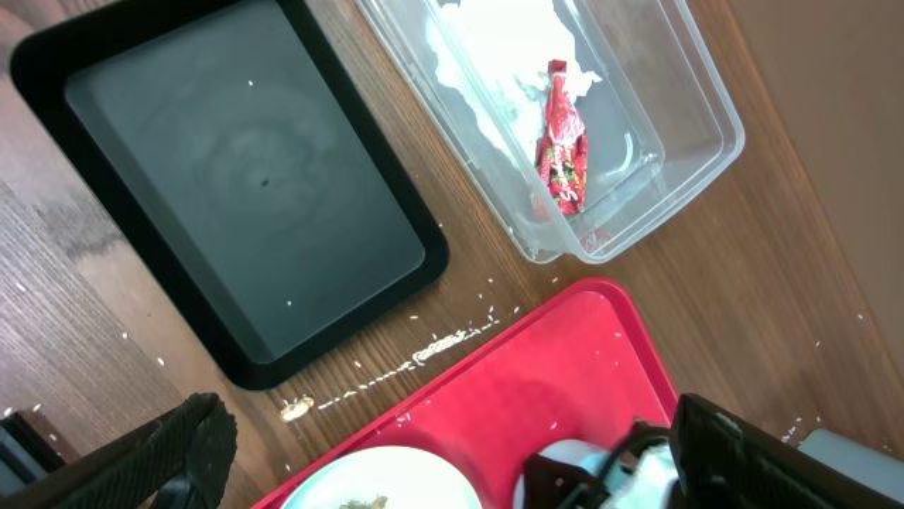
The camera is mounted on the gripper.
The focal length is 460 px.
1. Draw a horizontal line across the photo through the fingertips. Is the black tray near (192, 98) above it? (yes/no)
Yes.
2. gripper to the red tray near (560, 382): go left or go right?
Right.
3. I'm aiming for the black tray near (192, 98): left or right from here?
Left.
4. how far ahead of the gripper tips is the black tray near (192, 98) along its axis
Around 289 mm.
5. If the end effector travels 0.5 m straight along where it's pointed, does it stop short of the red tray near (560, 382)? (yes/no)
No.
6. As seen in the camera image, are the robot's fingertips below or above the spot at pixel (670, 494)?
Above.
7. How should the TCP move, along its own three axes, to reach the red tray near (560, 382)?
Right 103 mm; down 228 mm; forward 268 mm.
